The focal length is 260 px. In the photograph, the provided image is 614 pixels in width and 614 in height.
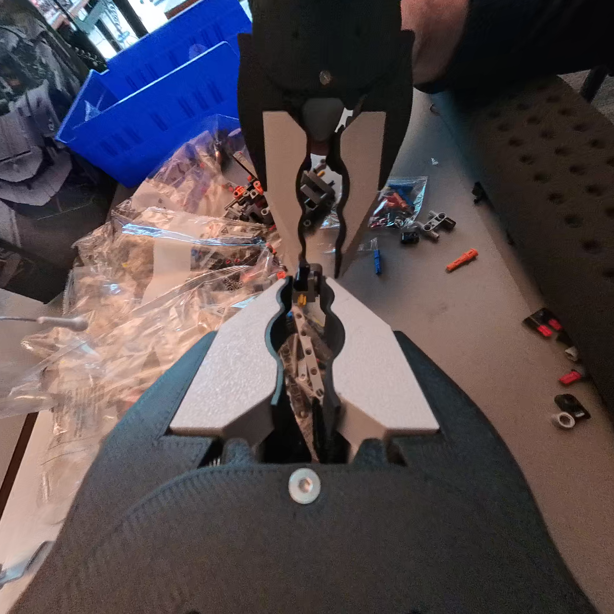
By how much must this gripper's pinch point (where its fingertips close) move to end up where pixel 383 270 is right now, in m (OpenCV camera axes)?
(0.068, -0.017, 0.079)

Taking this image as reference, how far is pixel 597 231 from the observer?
165mm

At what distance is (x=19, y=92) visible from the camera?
35.0 cm

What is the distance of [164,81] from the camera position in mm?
320

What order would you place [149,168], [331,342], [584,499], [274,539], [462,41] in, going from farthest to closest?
[149,168], [462,41], [584,499], [331,342], [274,539]

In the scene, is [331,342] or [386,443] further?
[331,342]

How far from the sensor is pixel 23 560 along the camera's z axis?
8.62 inches

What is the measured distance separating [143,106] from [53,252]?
0.232 meters

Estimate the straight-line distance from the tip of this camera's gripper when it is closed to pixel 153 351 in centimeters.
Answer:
15.1

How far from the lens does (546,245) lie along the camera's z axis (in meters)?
0.175

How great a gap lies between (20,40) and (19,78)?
6.6 centimetres

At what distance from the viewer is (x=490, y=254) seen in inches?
8.08

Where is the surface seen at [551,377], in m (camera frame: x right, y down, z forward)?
(0.154, 0.045, 0.162)

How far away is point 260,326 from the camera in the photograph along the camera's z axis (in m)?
0.097

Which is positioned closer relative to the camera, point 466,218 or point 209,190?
point 466,218

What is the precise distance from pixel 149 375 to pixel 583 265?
32.2 centimetres

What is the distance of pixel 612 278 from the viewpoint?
0.507ft

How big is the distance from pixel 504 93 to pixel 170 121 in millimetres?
400

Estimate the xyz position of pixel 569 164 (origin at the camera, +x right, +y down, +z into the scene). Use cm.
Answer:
(19.4, -10.5, 19.0)

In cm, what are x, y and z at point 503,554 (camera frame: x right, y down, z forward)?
(3.1, 4.0, 4.1)

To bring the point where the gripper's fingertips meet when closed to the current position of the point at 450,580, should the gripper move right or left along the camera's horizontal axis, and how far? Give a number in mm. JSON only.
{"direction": "right", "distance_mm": 21}

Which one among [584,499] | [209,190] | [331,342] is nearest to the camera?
[331,342]

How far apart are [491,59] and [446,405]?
312 millimetres

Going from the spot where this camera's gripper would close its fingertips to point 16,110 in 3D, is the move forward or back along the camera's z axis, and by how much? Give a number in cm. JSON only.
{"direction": "forward", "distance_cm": 19.1}

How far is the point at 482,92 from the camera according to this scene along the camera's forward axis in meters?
0.251

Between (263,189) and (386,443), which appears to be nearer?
(386,443)

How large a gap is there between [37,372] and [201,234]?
184 millimetres
